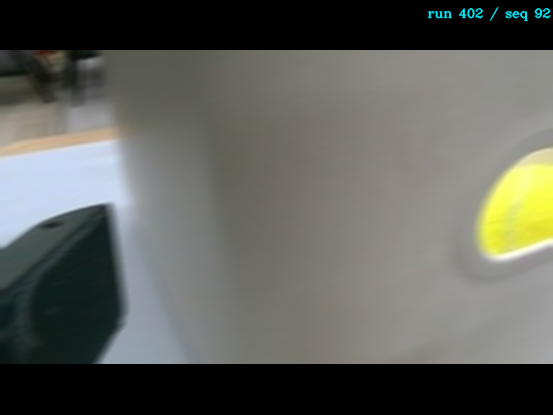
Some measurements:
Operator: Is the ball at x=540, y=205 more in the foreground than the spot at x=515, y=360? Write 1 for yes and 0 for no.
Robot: 0
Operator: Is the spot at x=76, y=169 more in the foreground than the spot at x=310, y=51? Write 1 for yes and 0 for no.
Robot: 0
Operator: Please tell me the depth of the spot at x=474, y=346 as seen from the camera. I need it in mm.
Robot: 142
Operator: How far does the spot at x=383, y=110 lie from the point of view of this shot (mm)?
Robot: 92
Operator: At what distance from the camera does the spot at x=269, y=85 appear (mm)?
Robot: 91
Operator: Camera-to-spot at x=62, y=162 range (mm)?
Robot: 428
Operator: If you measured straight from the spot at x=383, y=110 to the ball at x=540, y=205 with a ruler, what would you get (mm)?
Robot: 132
